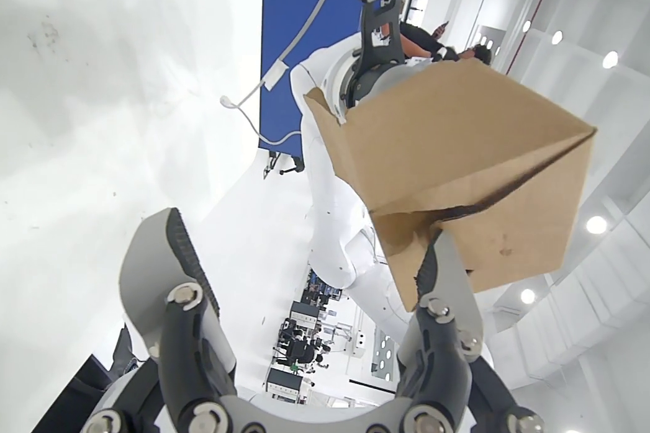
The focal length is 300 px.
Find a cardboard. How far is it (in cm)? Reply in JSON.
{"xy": [459, 149], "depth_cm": 11.3}
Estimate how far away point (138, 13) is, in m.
0.258
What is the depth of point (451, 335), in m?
0.081
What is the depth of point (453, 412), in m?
0.065
